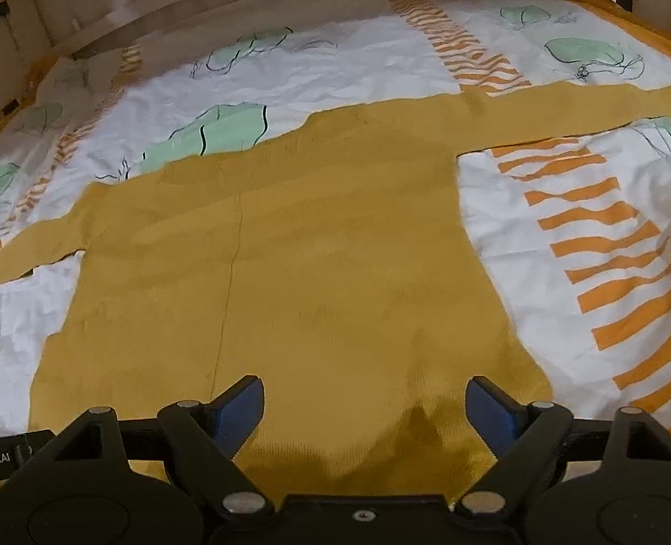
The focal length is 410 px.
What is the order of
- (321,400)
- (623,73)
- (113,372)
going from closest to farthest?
(321,400)
(113,372)
(623,73)

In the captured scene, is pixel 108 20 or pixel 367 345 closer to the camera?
pixel 367 345

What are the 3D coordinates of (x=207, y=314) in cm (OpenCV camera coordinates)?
(-9.6, 3.0, 29.2)

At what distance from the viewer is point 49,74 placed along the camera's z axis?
3.097ft

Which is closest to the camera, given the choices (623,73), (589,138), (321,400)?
(321,400)

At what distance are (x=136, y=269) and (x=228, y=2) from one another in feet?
3.70

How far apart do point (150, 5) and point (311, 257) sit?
127.4 cm

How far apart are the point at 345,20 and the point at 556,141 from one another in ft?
2.33

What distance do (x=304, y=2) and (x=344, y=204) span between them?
3.113 feet

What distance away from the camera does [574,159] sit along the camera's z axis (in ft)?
1.05

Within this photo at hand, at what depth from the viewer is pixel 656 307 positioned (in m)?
0.19

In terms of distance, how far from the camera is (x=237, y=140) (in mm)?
515

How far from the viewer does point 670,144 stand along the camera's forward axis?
0.29m

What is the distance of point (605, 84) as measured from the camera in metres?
0.41

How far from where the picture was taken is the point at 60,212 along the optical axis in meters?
0.52

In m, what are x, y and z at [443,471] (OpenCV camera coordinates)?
(0.052, 0.097, 0.177)

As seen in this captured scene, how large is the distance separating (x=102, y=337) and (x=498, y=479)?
1.111 feet

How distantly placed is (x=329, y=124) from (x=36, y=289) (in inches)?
16.31

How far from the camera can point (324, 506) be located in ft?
0.18

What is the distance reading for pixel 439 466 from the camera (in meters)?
0.18

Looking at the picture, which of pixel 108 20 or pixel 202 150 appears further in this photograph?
pixel 108 20

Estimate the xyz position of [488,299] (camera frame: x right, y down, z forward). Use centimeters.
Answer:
(9.5, 1.6, 24.0)

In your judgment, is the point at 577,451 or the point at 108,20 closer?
the point at 577,451
